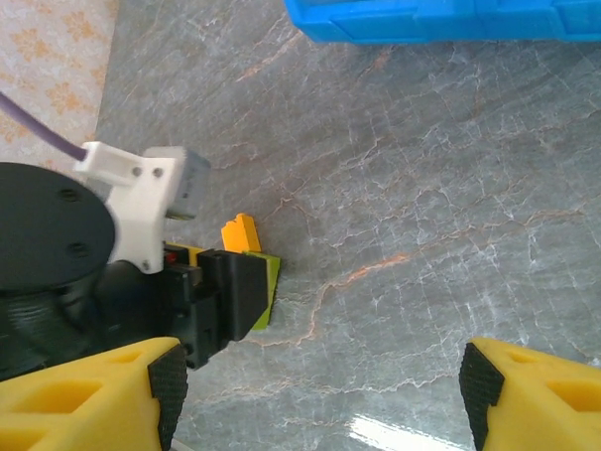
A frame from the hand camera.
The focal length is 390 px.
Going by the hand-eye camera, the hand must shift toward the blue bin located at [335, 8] up.
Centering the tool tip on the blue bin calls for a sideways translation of 0.010 metres to the right.
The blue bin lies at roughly 0.289 metres from the camera.
